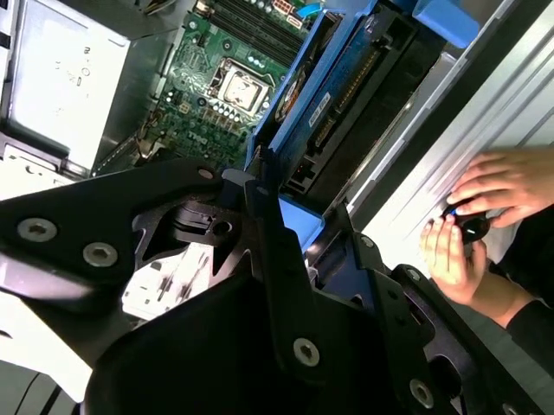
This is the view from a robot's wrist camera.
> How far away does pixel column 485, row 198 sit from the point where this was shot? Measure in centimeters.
The camera is 46.8cm from pixel column 485, row 198.
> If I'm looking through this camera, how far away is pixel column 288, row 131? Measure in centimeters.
Approximately 14.5cm.
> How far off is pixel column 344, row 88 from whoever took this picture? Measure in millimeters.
About 122mm from the camera.
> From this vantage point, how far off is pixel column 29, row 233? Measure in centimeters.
I'd say 6.3cm.
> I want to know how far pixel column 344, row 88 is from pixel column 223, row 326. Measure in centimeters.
roughly 9.1cm
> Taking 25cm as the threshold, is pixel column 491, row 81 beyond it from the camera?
yes
